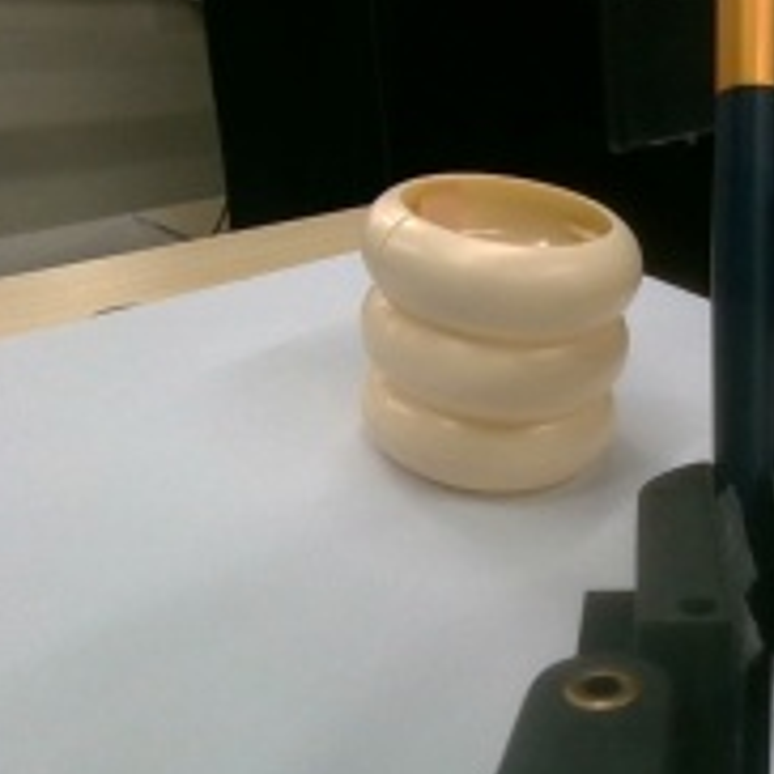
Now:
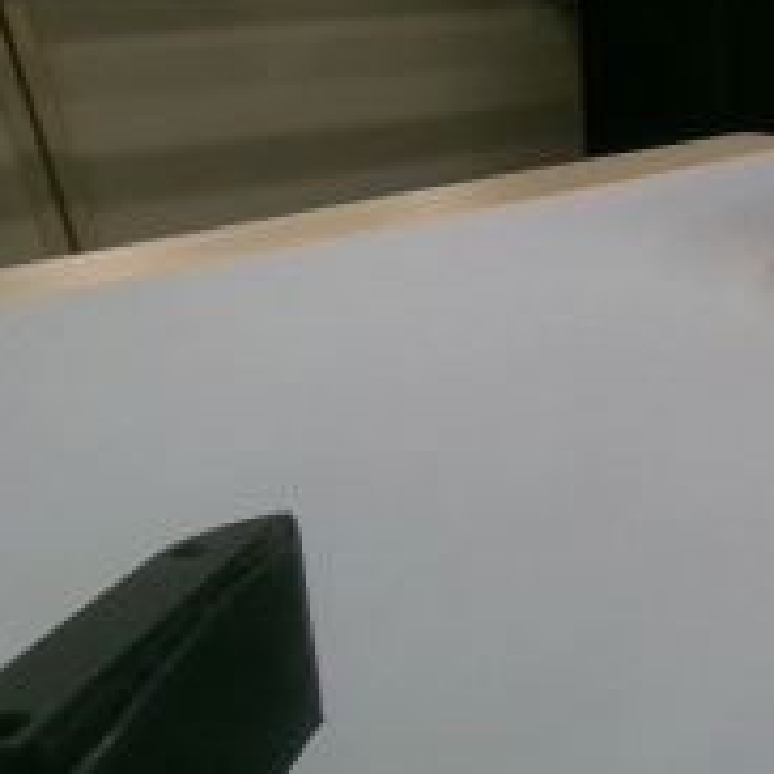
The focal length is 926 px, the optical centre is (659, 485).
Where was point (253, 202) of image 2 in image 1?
out of view
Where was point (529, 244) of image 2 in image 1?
[23, 404]
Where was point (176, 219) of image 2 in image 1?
out of view
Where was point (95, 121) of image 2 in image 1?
out of view
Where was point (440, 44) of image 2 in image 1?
[36, 41]
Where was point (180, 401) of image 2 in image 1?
out of view
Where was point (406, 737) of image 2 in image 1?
out of view
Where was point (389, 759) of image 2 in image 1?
out of view
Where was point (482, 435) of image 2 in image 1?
out of view
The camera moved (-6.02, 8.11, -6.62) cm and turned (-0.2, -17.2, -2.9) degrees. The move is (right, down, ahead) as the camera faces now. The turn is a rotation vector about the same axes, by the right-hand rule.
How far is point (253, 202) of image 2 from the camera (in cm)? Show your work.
In image 1: out of view, so can't triangulate
Depth by eye ≈ 151.9 cm
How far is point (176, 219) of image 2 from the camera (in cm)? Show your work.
In image 1: out of view, so can't triangulate
Depth by eye ≈ 144.9 cm
